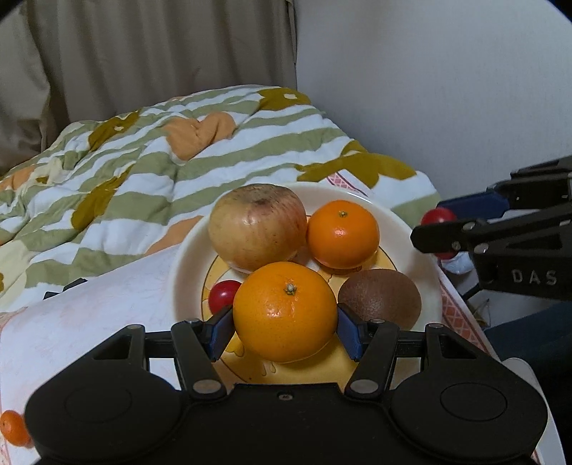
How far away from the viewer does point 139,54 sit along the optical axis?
0.794m

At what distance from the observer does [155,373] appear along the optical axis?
167mm

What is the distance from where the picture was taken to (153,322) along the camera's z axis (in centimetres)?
19.3

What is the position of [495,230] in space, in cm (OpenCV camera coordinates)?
(9.4, -0.9, 9.2)

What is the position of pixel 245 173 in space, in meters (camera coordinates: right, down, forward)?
(-0.096, -0.177, 0.600)

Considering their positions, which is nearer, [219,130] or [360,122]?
[219,130]

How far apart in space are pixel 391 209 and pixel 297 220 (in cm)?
28.7

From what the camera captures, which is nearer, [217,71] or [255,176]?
[255,176]

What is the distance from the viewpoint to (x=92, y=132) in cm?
75.8

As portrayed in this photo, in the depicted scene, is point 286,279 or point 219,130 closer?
point 286,279

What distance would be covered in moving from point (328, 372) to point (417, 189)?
0.386 metres

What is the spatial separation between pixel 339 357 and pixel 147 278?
0.177 m

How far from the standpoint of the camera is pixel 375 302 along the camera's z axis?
16.3 cm

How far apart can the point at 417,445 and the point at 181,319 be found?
160 mm

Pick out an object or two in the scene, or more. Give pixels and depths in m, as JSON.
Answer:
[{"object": "smaller orange", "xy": [343, 234], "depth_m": 0.195}, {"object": "cream plate", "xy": [186, 250], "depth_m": 0.197}, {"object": "red fruit", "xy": [222, 294], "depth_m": 0.174}, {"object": "large orange", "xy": [285, 311], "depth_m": 0.124}, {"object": "striped quilt", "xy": [142, 161], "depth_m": 0.565}, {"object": "cloth-covered desk", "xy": [89, 322], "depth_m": 0.187}]

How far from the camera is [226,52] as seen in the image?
0.981m

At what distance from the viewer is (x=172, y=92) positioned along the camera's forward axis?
3.306 ft

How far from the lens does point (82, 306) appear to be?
0.196 meters
